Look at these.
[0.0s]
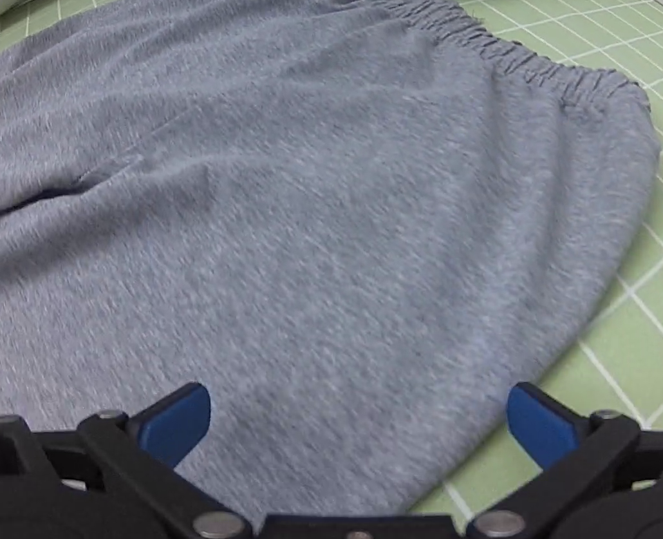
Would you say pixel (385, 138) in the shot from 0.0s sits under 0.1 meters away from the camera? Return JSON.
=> {"estimate": false}
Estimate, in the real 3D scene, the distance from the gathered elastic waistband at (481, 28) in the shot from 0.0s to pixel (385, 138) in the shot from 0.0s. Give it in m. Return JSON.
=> {"estimate_m": 0.118}
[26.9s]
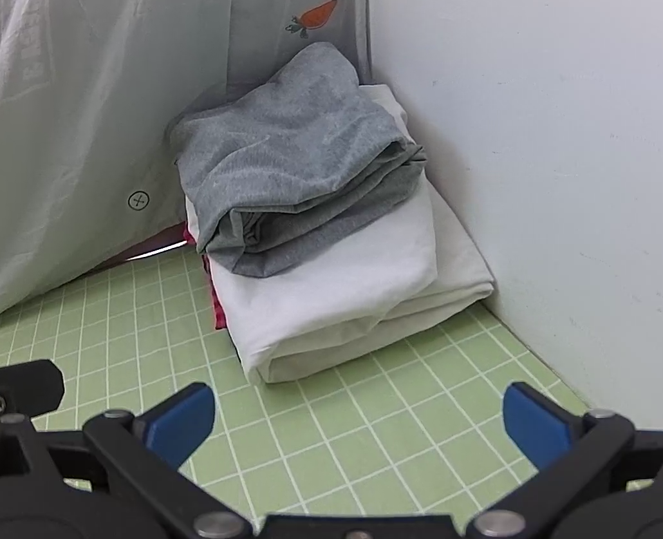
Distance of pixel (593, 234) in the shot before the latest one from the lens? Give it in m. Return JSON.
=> {"estimate_m": 0.188}
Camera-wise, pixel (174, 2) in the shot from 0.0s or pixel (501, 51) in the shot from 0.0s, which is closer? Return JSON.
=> {"estimate": "pixel (501, 51) in the shot from 0.0s"}
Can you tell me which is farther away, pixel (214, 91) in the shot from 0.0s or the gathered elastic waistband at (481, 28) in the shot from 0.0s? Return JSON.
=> {"estimate": "gathered elastic waistband at (481, 28) in the shot from 0.0s"}
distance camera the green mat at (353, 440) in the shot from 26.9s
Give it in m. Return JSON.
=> {"estimate_m": 0.378}
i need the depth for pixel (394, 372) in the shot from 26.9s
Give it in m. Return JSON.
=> {"estimate_m": 0.434}
